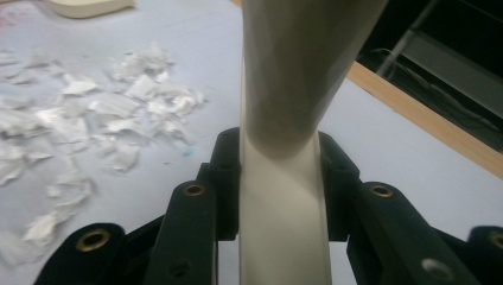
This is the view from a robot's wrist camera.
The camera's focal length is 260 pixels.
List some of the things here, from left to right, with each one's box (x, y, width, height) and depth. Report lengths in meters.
white paper scrap: [23, 214, 34, 32], 0.184 m
white paper scrap: [25, 151, 27, 13], 0.213 m
white paper scrap: [26, 48, 26, 20], 0.285 m
white paper scrap: [46, 185, 17, 13], 0.203 m
white paper scrap: [62, 77, 35, 18], 0.272 m
white paper scrap: [63, 100, 24, 18], 0.252 m
white paper scrap: [89, 94, 51, 24], 0.267 m
white paper scrap: [93, 135, 23, 22], 0.238 m
white paper scrap: [104, 119, 44, 18], 0.252 m
white paper scrap: [113, 142, 26, 29], 0.236 m
white paper scrap: [125, 75, 34, 26], 0.291 m
white paper scrap: [154, 71, 16, 12], 0.309 m

